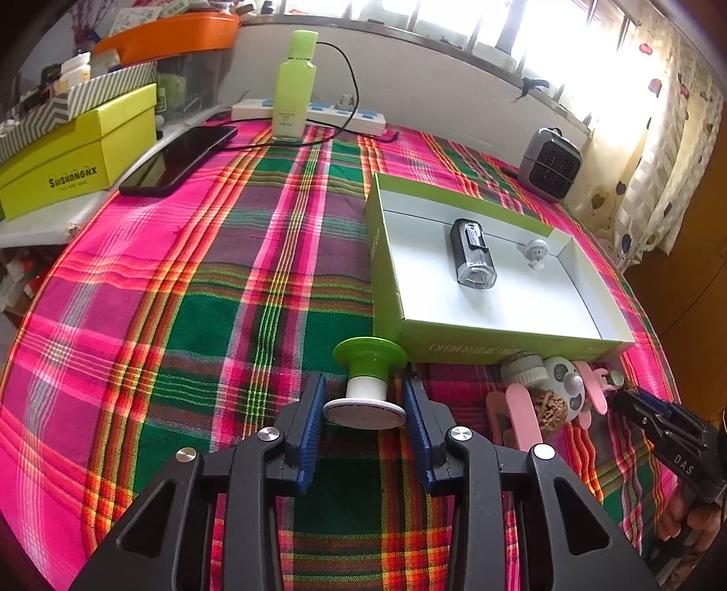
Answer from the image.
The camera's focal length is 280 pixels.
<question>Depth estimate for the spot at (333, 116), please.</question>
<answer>35.8 centimetres.</answer>
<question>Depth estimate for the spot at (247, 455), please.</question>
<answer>6.7 centimetres.</answer>
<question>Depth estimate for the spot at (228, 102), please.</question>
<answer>44.7 centimetres.</answer>
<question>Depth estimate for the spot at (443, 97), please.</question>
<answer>48.4 centimetres.</answer>
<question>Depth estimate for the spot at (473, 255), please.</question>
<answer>19.0 centimetres.</answer>
